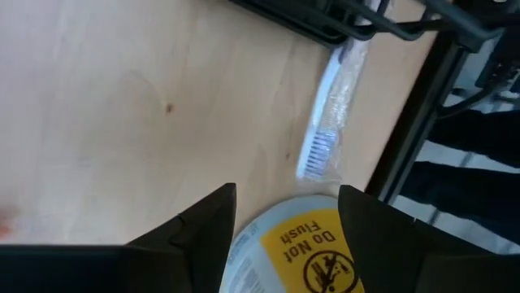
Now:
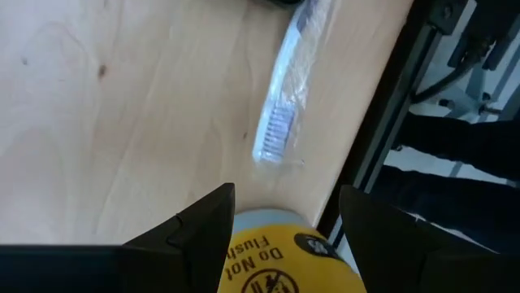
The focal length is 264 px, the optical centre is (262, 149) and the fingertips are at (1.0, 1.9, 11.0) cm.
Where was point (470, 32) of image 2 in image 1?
[497, 56]
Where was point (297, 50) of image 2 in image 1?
[338, 81]
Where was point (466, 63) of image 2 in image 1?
[494, 85]
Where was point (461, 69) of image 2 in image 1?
[489, 90]
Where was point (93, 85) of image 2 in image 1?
[162, 119]
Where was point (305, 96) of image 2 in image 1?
[345, 120]
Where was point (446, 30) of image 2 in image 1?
[472, 49]
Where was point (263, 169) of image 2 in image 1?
[306, 185]
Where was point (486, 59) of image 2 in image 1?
[514, 82]
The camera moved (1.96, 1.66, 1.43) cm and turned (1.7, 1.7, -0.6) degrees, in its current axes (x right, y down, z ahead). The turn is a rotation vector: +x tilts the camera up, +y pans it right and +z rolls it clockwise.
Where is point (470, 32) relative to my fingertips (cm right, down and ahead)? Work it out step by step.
In image 1: (497, 56)
Lens distortion: small
With the camera's turn undone = (497, 56) rotated by (-1.7, -1.7, 0.6) degrees = (482, 69)
Shift in y = 69 - 32 = 37 px
Pixels from centre = 69 - 149 = -80 px
Depth = (focal length · move down - pixels from centre · move ahead) / shift = (264 · 1.66 - (-80) · 1.43) / 37 = (438.24 - (-114.4)) / 37 = 552.64 / 37 = 14.9 cm
Right of the camera ≈ 11.9 cm
Down from the camera ≈ -6.7 cm
From the fingertips = (right, down, depth) - fingertips = (11.9, -6.7, 14.9) - (1.0, 1.9, 11.0) = (10.9, -8.6, 3.9) cm
Would closing now pinch that exact spot? no
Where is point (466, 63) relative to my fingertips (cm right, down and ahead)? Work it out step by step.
In image 1: (494, 85)
Lens distortion: small
With the camera's turn undone = (494, 85) rotated by (-1.7, -1.7, 0.6) degrees = (480, 97)
Shift in y = 97 - 63 = 34 px
Pixels from centre = 97 - 149 = -52 px
Depth = (focal length · move down - pixels from centre · move ahead) / shift = (264 · 1.66 - (-52) · 1.43) / 34 = (438.24 - (-74.36)) / 34 = 512.6 / 34 = 15.1 cm
Right of the camera ≈ 11.9 cm
Down from the camera ≈ -4.9 cm
From the fingertips = (right, down, depth) - fingertips = (11.9, -4.9, 15.1) - (1.0, 1.9, 11.0) = (10.9, -6.8, 4.1) cm
Would closing now pinch that exact spot? no
